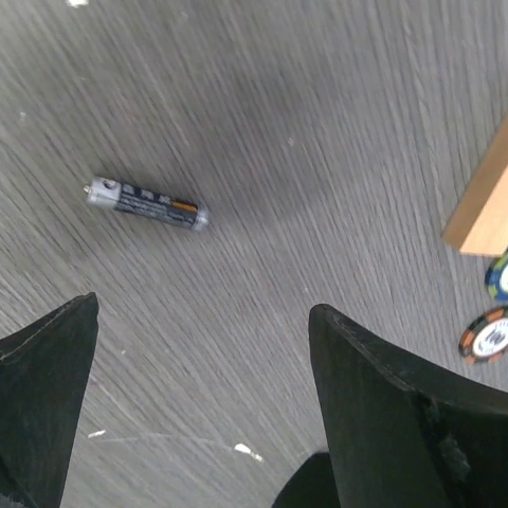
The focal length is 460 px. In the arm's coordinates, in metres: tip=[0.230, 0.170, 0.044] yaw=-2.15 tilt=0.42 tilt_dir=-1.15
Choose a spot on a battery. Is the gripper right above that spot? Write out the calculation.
Battery: at (112, 195)
Where the gripper would land: (180, 253)
Offset right in the image ≈ -0.023 m
Offset up in the image ≈ 0.030 m
Image right, in the arm's axes = (cos(yaw), sin(yaw)) = (cos(-2.15), sin(-2.15)) = (-0.547, -0.837)
Image up, in the arm's axes = (-sin(yaw), cos(yaw)) = (0.837, -0.547)
Move = offset right × image right + offset up × image up = -0.023 × (-0.547, -0.837) + 0.030 × (0.837, -0.547) = (0.038, 0.003) m
New position = tip + move = (0.230, 0.170) + (0.038, 0.003) = (0.268, 0.173) m
Length of the move = √(0.038² + 0.003²) = 0.038 m
Lined up (within 0.02 m)? 0.038 ≥ 0.02, so no
